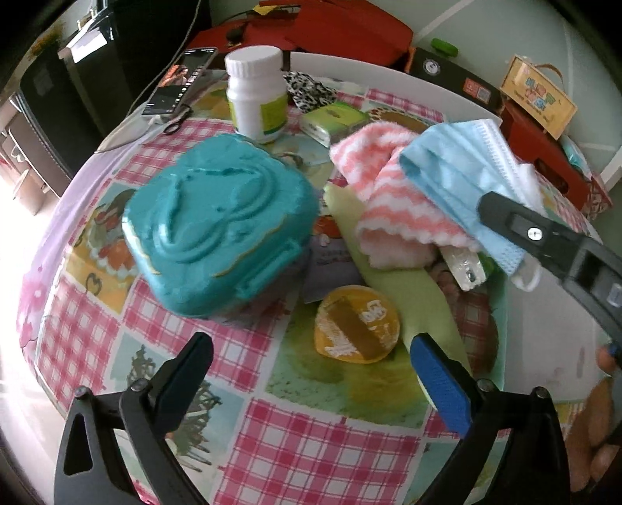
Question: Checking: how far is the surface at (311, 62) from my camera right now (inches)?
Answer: Somewhere near 12.3 inches.

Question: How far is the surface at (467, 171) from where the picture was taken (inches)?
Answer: Looks like 3.8 inches.

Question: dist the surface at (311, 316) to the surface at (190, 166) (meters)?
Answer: I'd say 0.117 meters.

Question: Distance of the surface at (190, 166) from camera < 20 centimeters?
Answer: Yes.

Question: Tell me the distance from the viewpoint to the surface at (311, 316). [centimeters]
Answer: Approximately 15.7 centimeters.

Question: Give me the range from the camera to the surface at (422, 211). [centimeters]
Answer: Estimated at 11.9 centimeters.

